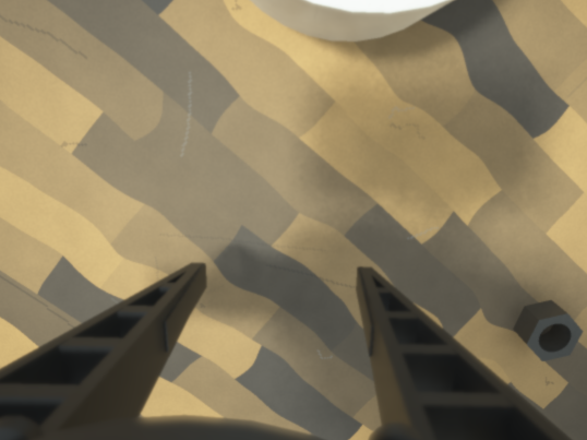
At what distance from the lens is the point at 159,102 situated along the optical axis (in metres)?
0.127

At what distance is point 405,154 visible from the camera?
0.131 m

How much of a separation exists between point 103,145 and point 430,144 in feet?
0.367

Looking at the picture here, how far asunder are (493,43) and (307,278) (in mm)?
105

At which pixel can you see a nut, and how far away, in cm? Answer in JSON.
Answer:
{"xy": [553, 337], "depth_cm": 15.0}

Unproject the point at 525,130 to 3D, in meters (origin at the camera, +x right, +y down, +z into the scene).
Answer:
(0.082, -0.031, 0.128)

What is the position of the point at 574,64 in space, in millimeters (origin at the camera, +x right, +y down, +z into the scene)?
(95, -52, 120)

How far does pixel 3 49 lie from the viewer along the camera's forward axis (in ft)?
0.404

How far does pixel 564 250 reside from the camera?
0.142 metres

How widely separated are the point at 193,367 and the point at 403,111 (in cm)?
12.8

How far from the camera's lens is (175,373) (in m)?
0.162

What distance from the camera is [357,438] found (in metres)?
0.173

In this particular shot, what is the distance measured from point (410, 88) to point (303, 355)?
0.110 m

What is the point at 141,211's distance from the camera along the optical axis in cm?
14.0

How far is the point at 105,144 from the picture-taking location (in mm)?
132
